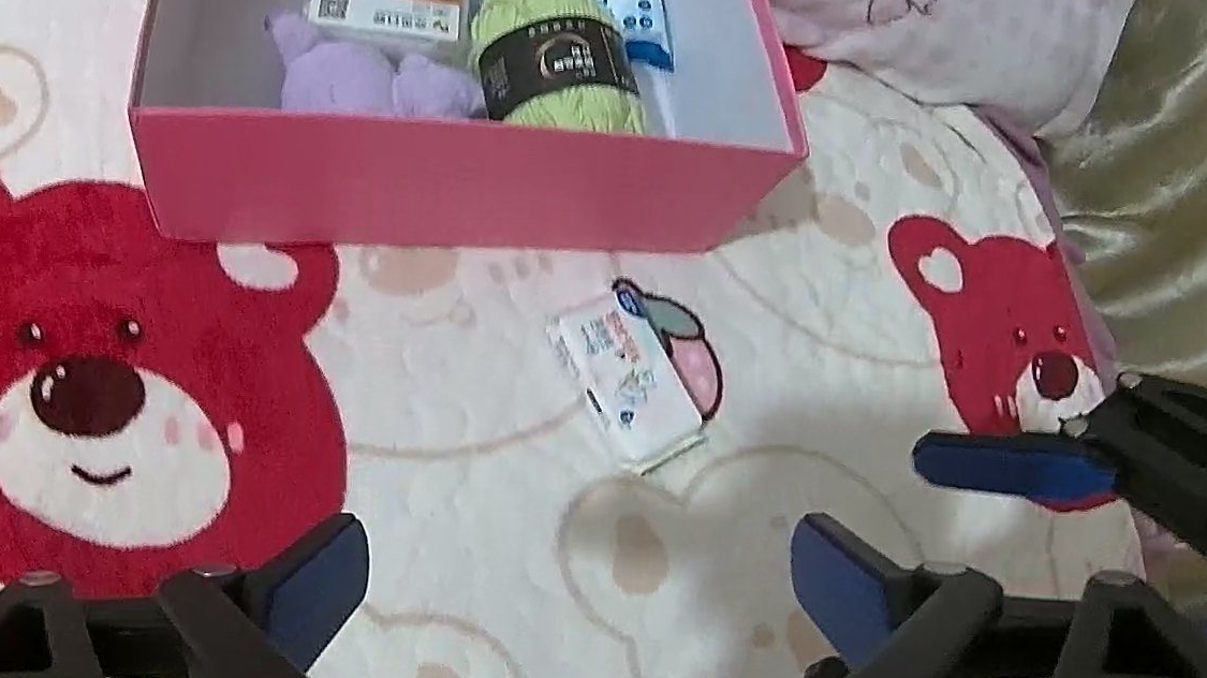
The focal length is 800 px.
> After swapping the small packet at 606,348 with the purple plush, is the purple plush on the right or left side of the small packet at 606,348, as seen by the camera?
right
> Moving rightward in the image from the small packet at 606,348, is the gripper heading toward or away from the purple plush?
away from
